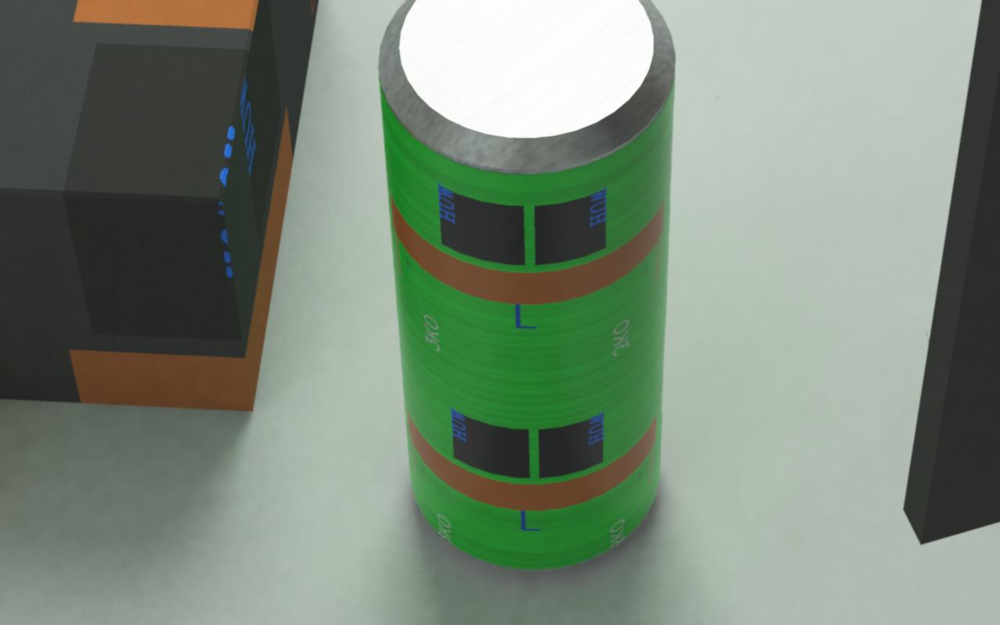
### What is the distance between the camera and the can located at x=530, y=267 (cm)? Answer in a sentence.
Seen from the camera, the can located at x=530, y=267 lies at a depth of 52.4 cm.

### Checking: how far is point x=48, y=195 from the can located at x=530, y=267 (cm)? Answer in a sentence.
In the real scene, point x=48, y=195 and the can located at x=530, y=267 are separated by 11.2 cm, point to point.

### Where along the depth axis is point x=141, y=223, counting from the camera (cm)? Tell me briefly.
Point x=141, y=223 lies at roughly 58.5 cm from the camera.

